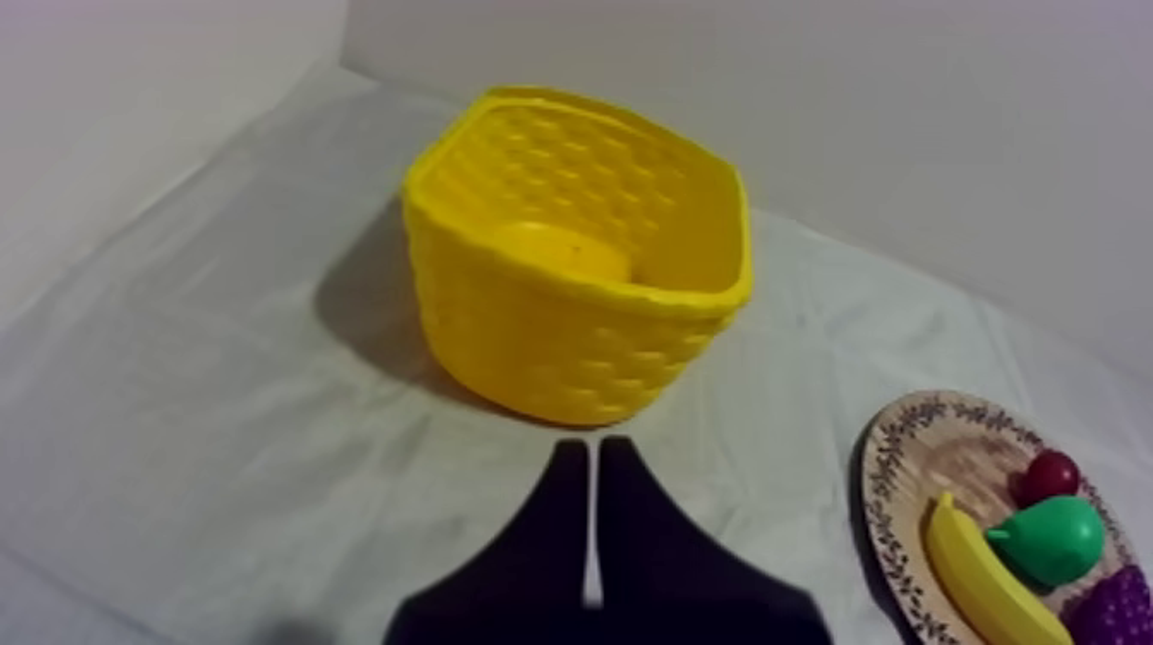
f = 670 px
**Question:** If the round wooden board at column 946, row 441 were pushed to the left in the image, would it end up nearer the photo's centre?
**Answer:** yes

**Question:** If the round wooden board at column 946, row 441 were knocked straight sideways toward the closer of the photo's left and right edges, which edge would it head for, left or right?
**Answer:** right

